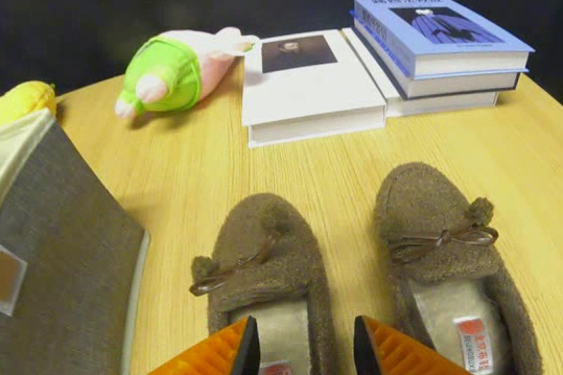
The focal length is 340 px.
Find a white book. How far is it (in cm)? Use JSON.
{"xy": [309, 88], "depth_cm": 39.8}
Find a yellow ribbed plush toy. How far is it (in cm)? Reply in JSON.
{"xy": [30, 96], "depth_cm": 41.8}
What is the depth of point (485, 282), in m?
0.164
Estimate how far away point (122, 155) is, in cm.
39.8
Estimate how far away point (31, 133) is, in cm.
16.3
